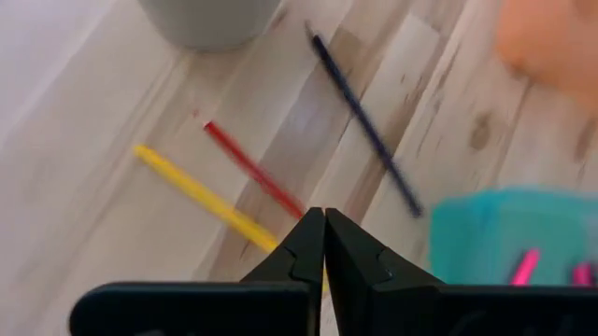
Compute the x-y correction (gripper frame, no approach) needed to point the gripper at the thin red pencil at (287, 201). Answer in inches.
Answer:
Left 0.8 in, then down 1.5 in.
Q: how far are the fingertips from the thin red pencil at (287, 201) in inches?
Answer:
~4.2 in.
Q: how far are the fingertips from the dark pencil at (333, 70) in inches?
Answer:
~6.0 in.
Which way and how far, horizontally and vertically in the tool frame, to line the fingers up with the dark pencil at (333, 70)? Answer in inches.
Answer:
Right 0.5 in, then up 1.9 in.
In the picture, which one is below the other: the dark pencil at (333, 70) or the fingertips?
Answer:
The fingertips.
